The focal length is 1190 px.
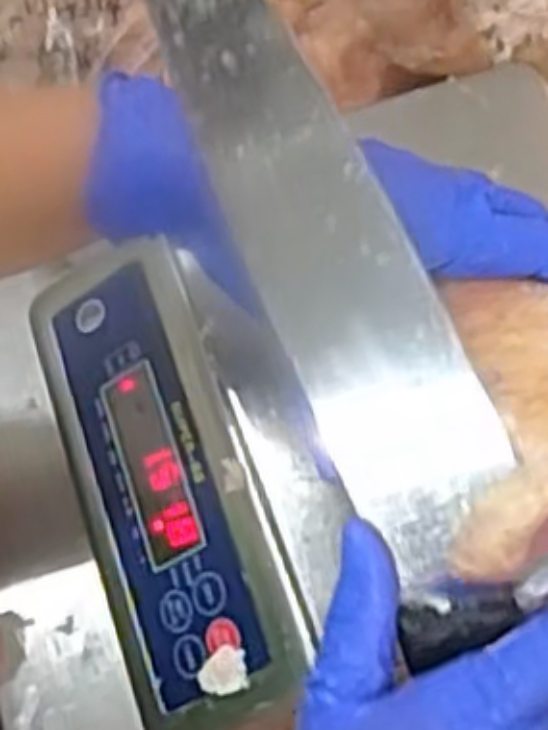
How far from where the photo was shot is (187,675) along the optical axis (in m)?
0.51

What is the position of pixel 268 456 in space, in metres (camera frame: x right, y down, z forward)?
(-0.002, 0.035, 0.483)

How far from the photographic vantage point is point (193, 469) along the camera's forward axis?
51.5cm

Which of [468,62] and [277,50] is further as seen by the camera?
[468,62]

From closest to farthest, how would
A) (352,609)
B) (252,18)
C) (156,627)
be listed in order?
1. (252,18)
2. (352,609)
3. (156,627)

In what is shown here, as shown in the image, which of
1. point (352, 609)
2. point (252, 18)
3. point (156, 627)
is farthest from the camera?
point (156, 627)

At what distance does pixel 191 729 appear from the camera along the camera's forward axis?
50.9cm

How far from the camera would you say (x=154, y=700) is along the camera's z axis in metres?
0.52

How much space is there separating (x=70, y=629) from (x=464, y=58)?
1.027 ft

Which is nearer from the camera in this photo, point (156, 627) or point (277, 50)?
point (277, 50)

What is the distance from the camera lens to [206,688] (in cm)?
50.2

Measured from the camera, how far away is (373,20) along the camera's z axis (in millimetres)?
522

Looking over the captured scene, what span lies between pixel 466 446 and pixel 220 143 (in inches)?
4.53

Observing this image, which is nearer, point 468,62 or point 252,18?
point 252,18

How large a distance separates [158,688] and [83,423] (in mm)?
117

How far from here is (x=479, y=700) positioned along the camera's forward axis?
34.1cm

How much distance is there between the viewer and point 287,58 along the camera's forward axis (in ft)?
1.05

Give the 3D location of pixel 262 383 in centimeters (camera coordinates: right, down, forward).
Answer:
(-0.4, 0.7, 48.0)

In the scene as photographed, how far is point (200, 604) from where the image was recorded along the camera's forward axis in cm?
50.7

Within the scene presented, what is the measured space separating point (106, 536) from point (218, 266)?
20.4 centimetres

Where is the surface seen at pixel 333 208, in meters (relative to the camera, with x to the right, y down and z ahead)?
(0.017, -0.045, 0.340)

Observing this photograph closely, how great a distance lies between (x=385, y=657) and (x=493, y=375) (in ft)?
0.29
